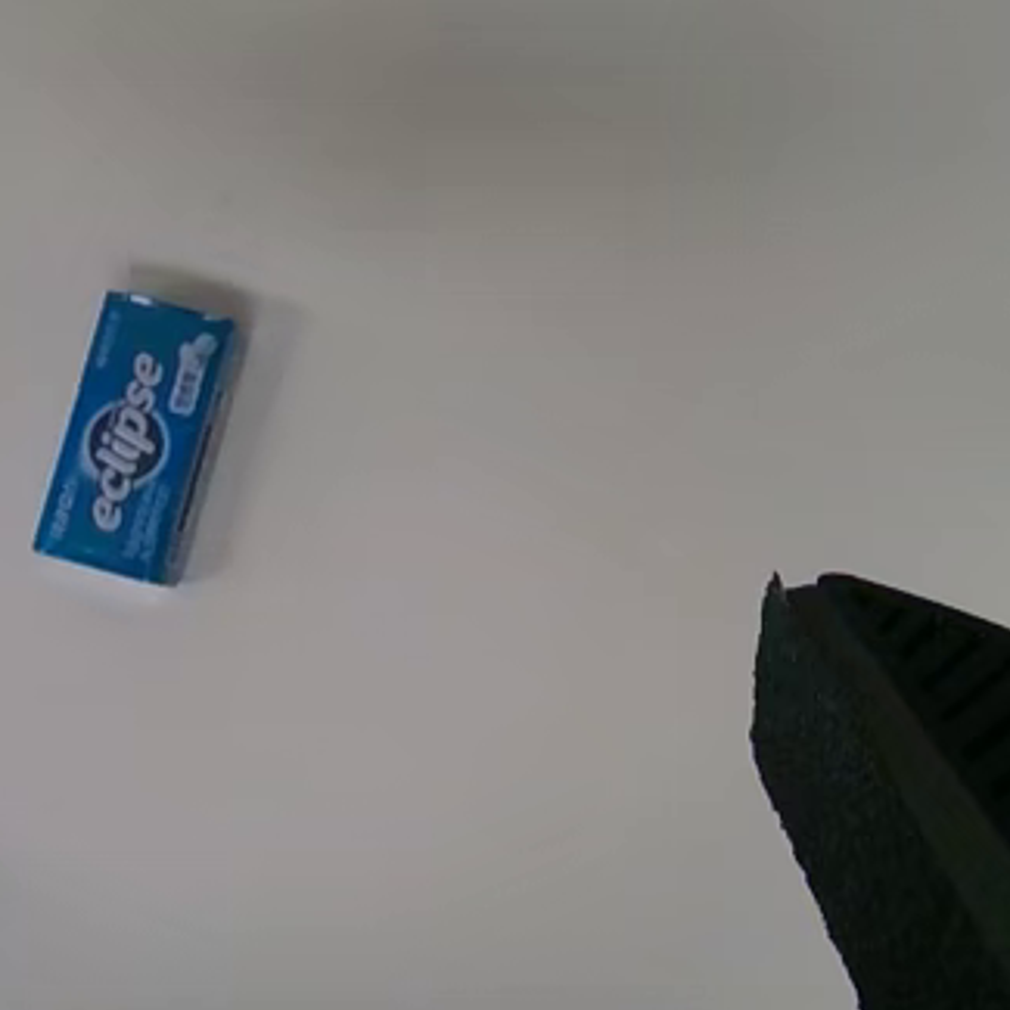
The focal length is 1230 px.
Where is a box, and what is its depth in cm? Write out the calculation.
Pixel: (138, 436)
Edges: (103, 569), (176, 302)
Apparent span = sqrt((176 - 103)^2 + (569 - 302)^2) = 277 px
Real span: about 7.6 cm
Depth = focal length * real span / apparent span = 1230 * 7.6 / 277 = 33.7 cm
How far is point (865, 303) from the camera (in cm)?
34.5
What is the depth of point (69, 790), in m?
0.35
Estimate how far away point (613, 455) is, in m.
0.35
